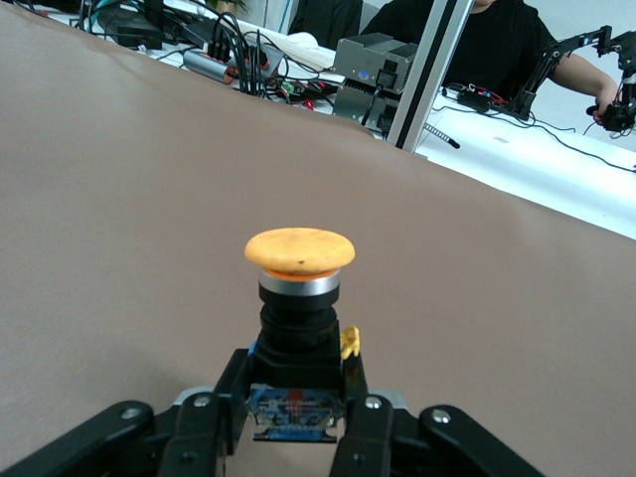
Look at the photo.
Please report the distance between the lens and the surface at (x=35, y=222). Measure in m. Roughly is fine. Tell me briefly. 0.27m.
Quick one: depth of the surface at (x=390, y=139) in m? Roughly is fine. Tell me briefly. 0.54m or so.
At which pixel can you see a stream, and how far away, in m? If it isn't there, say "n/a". n/a
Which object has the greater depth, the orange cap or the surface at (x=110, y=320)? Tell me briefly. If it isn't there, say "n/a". It would be the surface at (x=110, y=320).
